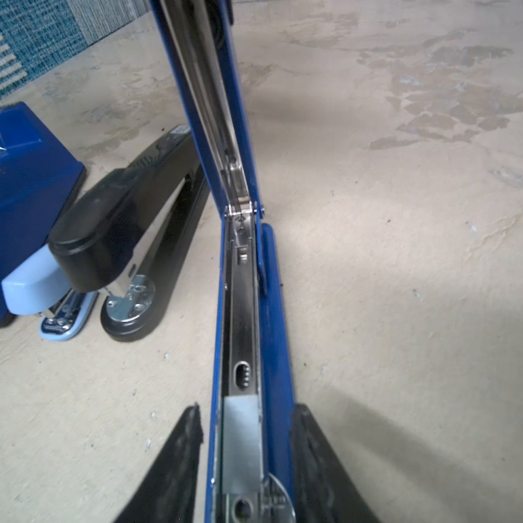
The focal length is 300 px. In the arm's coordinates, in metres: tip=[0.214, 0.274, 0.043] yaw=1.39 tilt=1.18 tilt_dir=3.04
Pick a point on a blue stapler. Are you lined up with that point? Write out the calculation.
Blue stapler: pixel (278, 317)
Going straight down, the gripper lands at: (242, 426)
Gap right in the picture: about 0.013 m
Gap up in the picture: about 0.048 m
Picture right, in the arm's axes = (cos(yaw), sin(yaw)) = (cos(1.39), sin(1.39)) = (0.180, 0.984)
Picture up, in the arm's axes = (-sin(yaw), cos(yaw)) = (-0.984, 0.180)
Move = gap right * picture right + gap up * picture up = 0.013 * (0.180, 0.984) + 0.048 * (-0.984, 0.180) = (-0.045, 0.021) m
Target = tip + move = (0.214, 0.274) + (-0.045, 0.021) = (0.169, 0.295) m
Distance to move = sqrt((-0.045)^2 + 0.021^2) = 0.050 m
Lined up (within 0.02 m)? 0.050 >= 0.02, so no
